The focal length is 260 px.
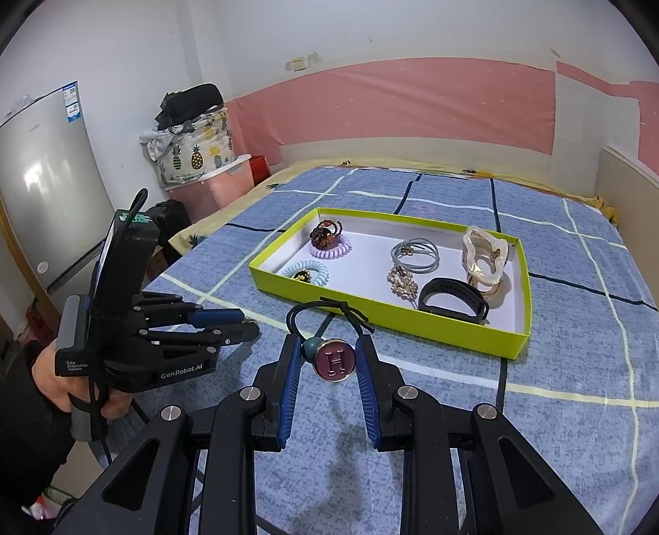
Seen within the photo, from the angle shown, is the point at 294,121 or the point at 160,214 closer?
the point at 160,214

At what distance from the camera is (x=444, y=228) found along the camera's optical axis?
29.6 cm

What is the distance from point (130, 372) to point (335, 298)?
0.171 meters

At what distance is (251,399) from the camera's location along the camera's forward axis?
0.073 m

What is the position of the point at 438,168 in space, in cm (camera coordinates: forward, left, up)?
(127.8, -59.1, 54.1)

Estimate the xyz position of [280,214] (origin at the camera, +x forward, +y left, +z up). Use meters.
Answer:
(0.455, 0.087, 0.093)

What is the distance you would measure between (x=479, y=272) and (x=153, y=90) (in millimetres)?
2000

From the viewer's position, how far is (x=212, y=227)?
1.104 meters

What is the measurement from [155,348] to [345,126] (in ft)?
5.238

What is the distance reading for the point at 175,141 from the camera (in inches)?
44.42

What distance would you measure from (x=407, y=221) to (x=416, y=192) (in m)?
0.154

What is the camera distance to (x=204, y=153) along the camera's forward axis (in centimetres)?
123.1

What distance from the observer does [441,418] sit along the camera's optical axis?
6.2cm

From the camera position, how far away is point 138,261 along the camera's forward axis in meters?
0.118

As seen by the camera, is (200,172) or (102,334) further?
(200,172)

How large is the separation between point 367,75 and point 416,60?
0.294 meters

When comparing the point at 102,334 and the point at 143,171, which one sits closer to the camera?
the point at 102,334

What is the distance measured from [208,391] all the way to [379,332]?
15.7 centimetres

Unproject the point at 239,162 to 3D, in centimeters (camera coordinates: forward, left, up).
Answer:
(142.1, 53.3, 63.2)

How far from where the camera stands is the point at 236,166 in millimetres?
1405

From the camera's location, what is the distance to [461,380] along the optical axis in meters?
0.169

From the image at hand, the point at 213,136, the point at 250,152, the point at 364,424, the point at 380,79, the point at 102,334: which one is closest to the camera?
the point at 102,334

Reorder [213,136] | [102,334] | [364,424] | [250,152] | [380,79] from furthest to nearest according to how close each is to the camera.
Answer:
[250,152], [213,136], [380,79], [364,424], [102,334]
